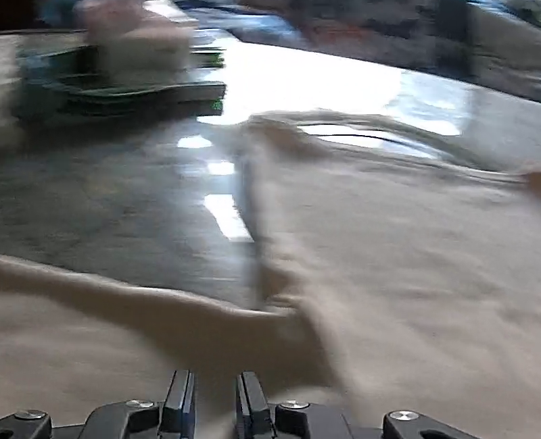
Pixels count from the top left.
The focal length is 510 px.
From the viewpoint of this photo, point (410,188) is 36 cm away.
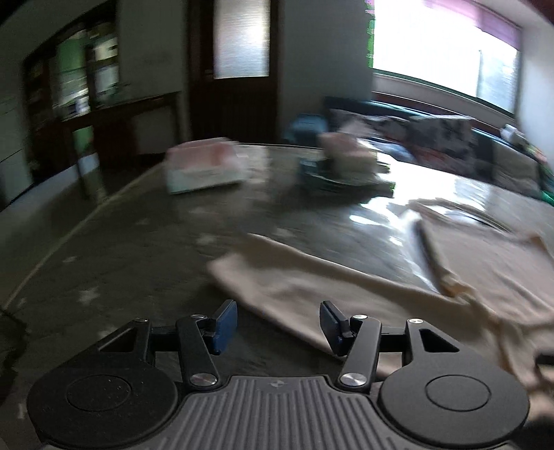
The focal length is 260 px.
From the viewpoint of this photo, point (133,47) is 166 cm away.
